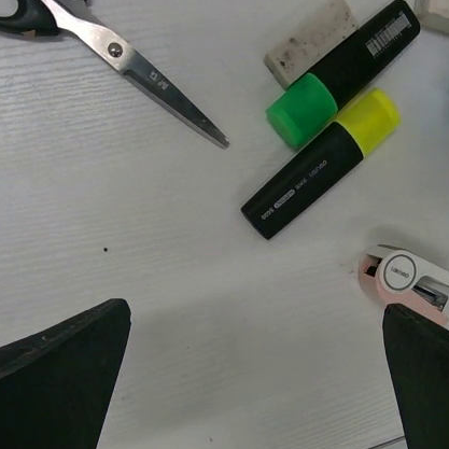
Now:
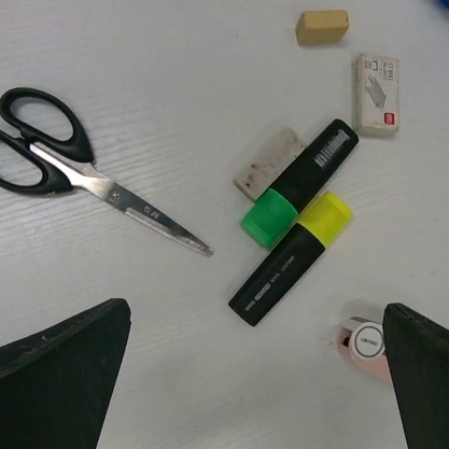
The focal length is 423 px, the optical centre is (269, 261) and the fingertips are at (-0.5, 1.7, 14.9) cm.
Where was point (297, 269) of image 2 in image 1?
[328, 178]
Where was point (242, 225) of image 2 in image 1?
[270, 114]
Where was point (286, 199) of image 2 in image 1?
[327, 89]
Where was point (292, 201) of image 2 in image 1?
[333, 93]
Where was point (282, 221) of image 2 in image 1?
[318, 115]
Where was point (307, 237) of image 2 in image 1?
[345, 140]
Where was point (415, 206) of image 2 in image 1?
out of view
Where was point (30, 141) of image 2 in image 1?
out of view
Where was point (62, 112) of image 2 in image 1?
out of view
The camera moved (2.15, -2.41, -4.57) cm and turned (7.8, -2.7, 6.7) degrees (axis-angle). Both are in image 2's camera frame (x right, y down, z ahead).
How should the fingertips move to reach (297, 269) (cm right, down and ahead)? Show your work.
Same point in image 1: (328, 178)
Lens distortion: small
With the camera's turn undone = (328, 178) rotated by (-7.8, 2.7, -6.7) degrees = (341, 229)
Disparity in x = 341 − 297 = 44 px
Pixels from centre = 341 − 269 = 72 px
Depth = (focal length × move right − pixels from centre × move ahead) / disparity = (423 × 2.15 − 72 × (-4.57)) / 44 = (909.45 − (-329.04)) / 44 = 1238.49 / 44 = 28.1 cm
Right of the camera = (x − centre x) × depth / focal length = (297 − 269) × 28.1 / 423 = 1.9 cm
Down from the camera = (y − centre y) × depth / focal length = (269 − 261) × 28.1 / 423 = 0.5 cm
From the fingertips = (right, down, depth) − fingertips = (1.9, 0.5, 28.1) − (-0.5, 1.7, 14.9) = (2.4, -1.2, 13.2) cm
Would the fingertips close on that exact spot? no
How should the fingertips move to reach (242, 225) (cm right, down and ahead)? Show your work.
Same point in image 1: (270, 114)
Lens distortion: small
With the camera's turn undone = (270, 114) rotated by (-7.8, 2.7, -6.7) degrees = (276, 176)
Disparity in y = 176 − 225 = -49 px
Pixels from centre = 176 − 261 = -85 px
Depth = (focal length × move down − pixels from centre × move ahead) / disparity = (423 × (-2.41) − (-85) × (-4.57)) / (-49) = (-1019.43 − 388.45) / (-49) = -1407.88 / (-49) = 28.7 cm
Right of the camera = (x − centre x) × depth / focal length = (242 − 269) × 28.7 / 423 = -1.8 cm
Down from the camera = (y − centre y) × depth / focal length = (225 − 261) × 28.7 / 423 = -2.4 cm
From the fingertips = (right, down, depth) − fingertips = (-1.8, -2.4, 28.7) − (-0.5, 1.7, 14.9) = (-1.3, -4.1, 13.8) cm
Would the fingertips close on that exact spot? no
